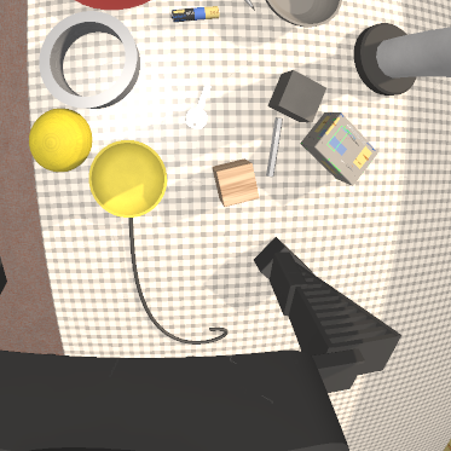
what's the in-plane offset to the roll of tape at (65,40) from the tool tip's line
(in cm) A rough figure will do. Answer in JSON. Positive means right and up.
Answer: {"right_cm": -9, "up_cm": 9}
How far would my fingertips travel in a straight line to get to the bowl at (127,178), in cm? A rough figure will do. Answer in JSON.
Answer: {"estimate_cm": 27}
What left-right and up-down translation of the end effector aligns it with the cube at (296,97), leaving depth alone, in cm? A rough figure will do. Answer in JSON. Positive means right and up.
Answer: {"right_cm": 15, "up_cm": 3}
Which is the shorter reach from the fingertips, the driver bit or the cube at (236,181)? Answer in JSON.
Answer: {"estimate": "cube"}
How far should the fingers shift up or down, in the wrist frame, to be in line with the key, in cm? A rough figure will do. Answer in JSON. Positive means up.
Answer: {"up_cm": 1}
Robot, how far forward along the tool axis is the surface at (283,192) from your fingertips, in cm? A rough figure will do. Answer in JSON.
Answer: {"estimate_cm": 26}
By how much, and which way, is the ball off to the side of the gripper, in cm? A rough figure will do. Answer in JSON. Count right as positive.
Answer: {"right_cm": -8}
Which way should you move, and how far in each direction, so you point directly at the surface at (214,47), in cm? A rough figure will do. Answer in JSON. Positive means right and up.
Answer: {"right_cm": 7, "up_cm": 8}
